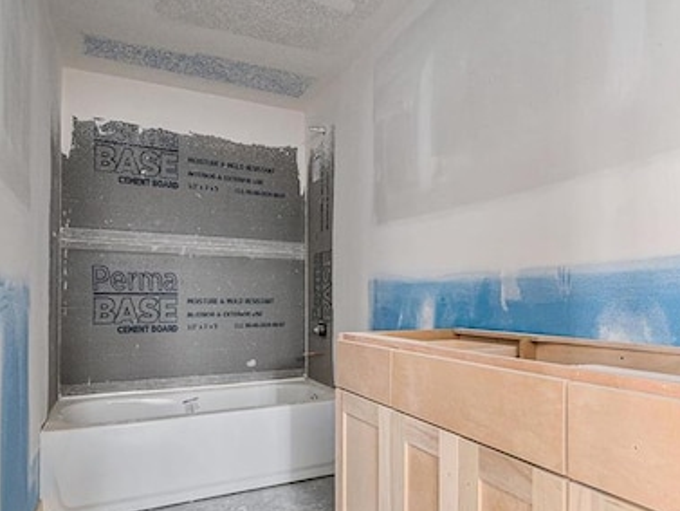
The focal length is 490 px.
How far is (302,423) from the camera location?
289 centimetres

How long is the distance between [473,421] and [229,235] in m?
2.76

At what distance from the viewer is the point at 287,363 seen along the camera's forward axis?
370cm

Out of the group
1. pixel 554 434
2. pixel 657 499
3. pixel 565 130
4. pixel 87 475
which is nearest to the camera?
pixel 657 499

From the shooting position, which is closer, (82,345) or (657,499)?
(657,499)

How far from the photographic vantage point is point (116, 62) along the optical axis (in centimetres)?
319

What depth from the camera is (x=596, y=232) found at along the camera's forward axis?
58.5 inches

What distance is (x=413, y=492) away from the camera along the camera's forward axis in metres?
1.37

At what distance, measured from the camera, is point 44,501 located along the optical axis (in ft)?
7.58

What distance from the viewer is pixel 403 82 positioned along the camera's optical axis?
256 cm

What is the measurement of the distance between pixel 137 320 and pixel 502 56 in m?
2.71

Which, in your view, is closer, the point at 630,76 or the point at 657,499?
the point at 657,499

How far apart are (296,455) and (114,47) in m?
2.61

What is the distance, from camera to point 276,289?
3729 mm

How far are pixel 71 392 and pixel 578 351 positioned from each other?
9.88 ft

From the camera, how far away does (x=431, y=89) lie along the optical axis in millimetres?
2322

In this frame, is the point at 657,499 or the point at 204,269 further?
the point at 204,269

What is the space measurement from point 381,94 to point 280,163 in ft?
4.27

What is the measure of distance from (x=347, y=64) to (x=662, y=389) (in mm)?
2734

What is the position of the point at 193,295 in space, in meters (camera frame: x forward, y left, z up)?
(3.47, 1.02, -0.29)

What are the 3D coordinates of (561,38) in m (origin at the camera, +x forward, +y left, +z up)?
(1.66, -0.74, 0.71)

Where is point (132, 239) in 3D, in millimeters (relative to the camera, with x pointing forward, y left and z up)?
(3363, 1384, 93)

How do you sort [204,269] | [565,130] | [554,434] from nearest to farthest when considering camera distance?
[554,434] → [565,130] → [204,269]
